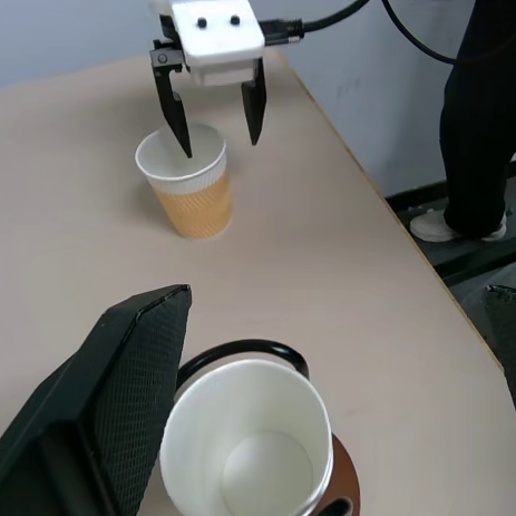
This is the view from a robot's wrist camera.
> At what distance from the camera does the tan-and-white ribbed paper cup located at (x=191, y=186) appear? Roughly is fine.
34 cm
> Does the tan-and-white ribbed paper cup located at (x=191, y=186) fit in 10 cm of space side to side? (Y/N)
Y
